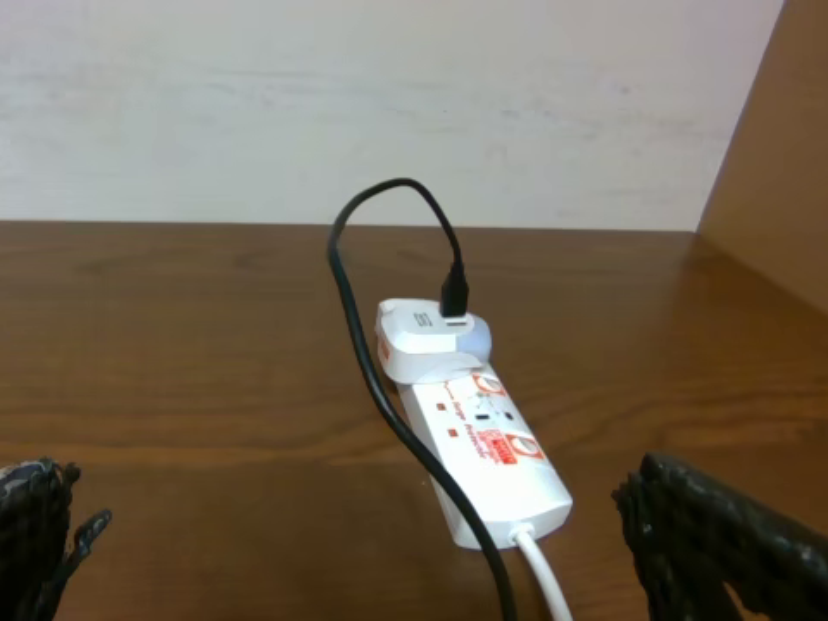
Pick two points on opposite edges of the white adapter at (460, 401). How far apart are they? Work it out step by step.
True size ≈ 15.6 cm
Opposite edges: (411, 300), (526, 534)
Size in the image = √((526 - 411)² + (534 - 300)²) = 261 px
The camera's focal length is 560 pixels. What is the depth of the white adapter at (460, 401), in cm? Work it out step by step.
Distance = focal length × true size / size in the image = 560 × 15.6 / 261 = 33.5 cm
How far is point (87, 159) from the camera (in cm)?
56.1
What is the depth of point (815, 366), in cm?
45.8
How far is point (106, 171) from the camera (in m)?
0.570
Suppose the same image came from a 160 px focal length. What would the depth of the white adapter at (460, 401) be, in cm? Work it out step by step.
Distance = focal length × true size / size in the image = 160 × 15.6 / 261 = 9.6 cm
